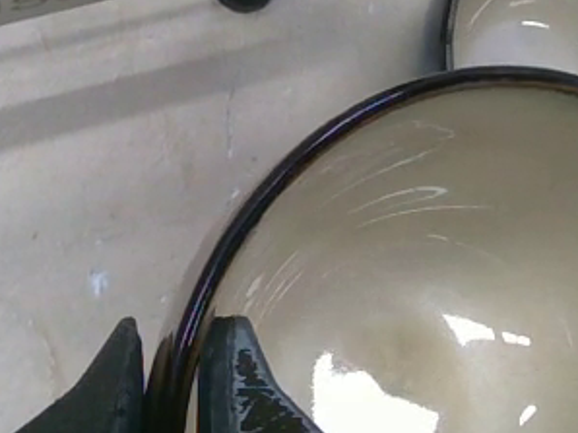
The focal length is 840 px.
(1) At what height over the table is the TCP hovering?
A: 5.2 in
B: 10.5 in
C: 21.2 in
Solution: A
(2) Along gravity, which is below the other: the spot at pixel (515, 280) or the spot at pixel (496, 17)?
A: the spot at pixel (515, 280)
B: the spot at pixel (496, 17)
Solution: B
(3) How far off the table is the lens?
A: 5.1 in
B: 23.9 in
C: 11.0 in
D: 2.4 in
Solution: C
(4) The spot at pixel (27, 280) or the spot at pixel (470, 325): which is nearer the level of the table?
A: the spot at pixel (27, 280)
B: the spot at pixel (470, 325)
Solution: A
